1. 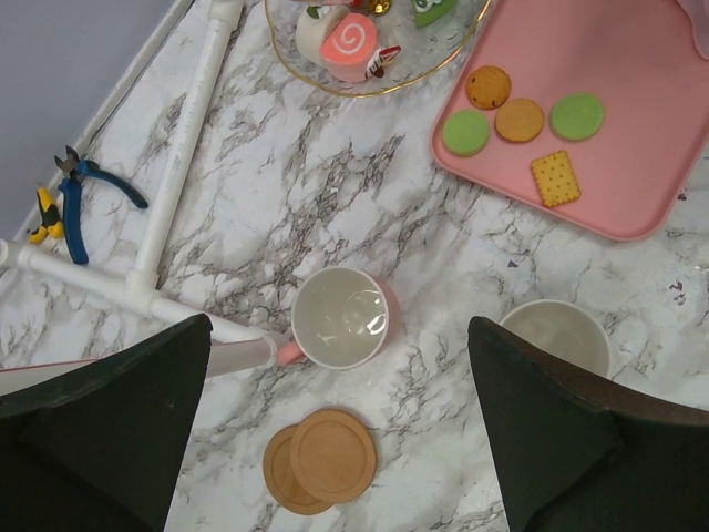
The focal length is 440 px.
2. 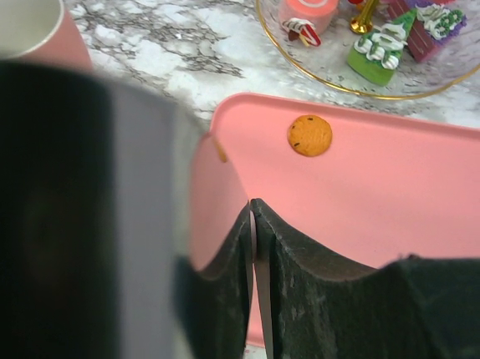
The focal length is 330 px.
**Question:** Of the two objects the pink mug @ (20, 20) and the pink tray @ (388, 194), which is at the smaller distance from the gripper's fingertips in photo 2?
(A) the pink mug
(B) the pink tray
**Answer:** B

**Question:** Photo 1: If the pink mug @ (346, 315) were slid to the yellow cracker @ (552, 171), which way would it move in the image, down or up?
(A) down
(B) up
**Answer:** B

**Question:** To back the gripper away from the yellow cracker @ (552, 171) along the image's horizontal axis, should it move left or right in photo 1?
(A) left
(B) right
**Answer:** A

